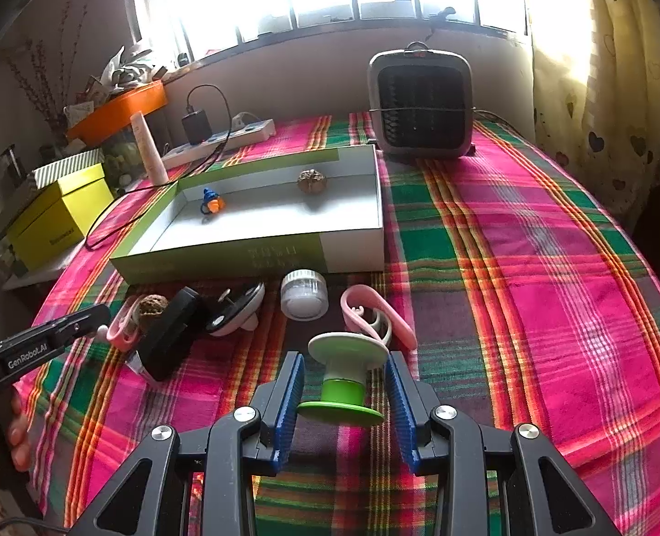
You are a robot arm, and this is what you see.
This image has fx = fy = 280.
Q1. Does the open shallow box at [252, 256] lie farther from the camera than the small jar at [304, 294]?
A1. Yep.

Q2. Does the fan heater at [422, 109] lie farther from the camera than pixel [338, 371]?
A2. Yep.

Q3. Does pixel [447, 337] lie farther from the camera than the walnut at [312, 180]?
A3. Nope.

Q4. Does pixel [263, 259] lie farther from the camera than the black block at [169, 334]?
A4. Yep.

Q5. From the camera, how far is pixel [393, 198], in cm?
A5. 24.8 cm.

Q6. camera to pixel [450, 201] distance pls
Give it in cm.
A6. 23.4 cm.

